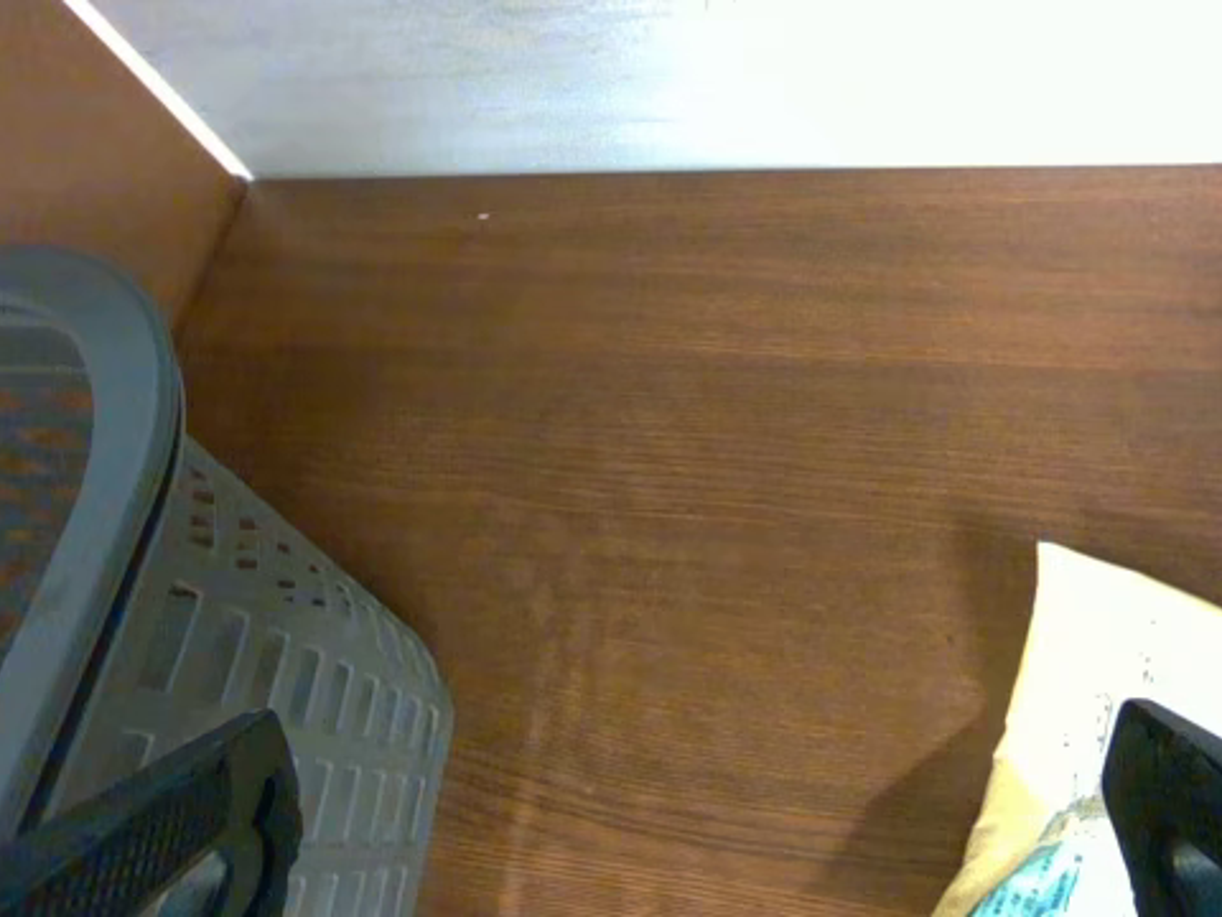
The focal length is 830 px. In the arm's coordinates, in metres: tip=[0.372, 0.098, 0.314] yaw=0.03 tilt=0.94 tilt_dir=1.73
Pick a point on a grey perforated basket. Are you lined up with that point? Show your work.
Grey perforated basket: pixel (189, 620)
Where the gripper would land if it went straight down: (821, 850)
Gap right in the image ~ -0.158 m
Gap up in the image ~ 0.048 m
Image right, in the arm's axes = (cos(yaw), sin(yaw)) = (cos(0.03), sin(0.03)) = (1.000, 0.030)
Image up, in the arm's axes = (-sin(yaw), cos(yaw)) = (-0.030, 1.000)
Move = gap right * image right + gap up * image up = -0.158 * (1.000, 0.030) + 0.048 * (-0.030, 1.000) = (-0.159, 0.043) m
Target = tip + move = (0.372, 0.098) + (-0.159, 0.043) = (0.213, 0.141) m
Distance to move = sqrt((-0.159)**2 + 0.043**2) = 0.165 m
Lined up (within 0.02 m)? 0.165 >= 0.02, so no
